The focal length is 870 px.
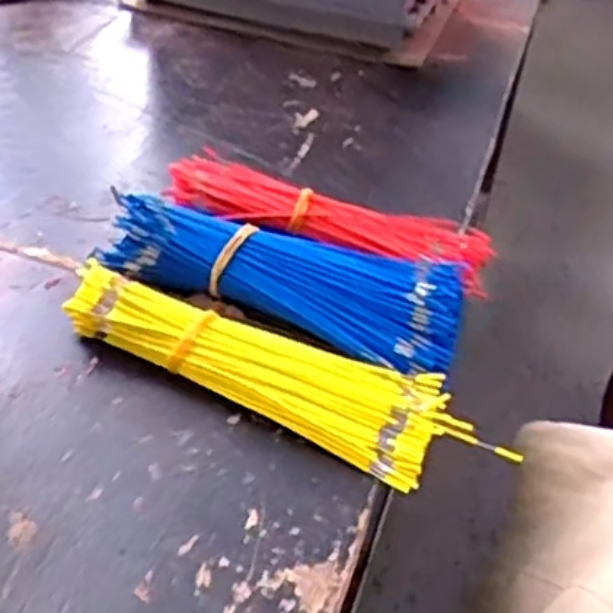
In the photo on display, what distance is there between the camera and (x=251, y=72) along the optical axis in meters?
0.867

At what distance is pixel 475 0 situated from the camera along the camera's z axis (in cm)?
105.1

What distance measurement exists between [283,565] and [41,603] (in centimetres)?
11.7

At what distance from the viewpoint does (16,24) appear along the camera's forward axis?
0.907 meters

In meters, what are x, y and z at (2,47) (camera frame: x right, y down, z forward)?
(-0.308, -0.262, 0.867)

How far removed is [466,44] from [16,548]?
691 mm

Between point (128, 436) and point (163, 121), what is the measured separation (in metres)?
0.374

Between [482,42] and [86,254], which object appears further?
[482,42]

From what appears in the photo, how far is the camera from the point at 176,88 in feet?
2.720

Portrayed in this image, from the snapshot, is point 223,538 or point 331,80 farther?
point 331,80

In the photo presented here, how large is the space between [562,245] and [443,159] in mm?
980

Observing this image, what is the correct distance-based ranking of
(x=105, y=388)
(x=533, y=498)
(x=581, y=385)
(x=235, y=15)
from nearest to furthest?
(x=105, y=388), (x=533, y=498), (x=235, y=15), (x=581, y=385)

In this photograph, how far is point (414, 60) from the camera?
894 mm

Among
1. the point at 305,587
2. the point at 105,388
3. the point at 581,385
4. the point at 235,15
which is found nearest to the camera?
the point at 305,587

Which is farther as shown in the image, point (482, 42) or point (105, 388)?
point (482, 42)

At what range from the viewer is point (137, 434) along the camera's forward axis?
0.500 m

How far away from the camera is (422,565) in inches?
41.62

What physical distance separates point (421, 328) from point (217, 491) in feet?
0.541

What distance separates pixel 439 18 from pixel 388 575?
646 millimetres

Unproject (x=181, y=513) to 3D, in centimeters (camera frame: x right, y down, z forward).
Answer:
(-6.6, 10.9, 46.2)

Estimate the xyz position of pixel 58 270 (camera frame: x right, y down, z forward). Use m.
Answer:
(-0.171, -0.025, 0.598)

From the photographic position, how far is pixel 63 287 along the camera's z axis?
0.584 m

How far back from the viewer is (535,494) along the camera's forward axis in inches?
23.76
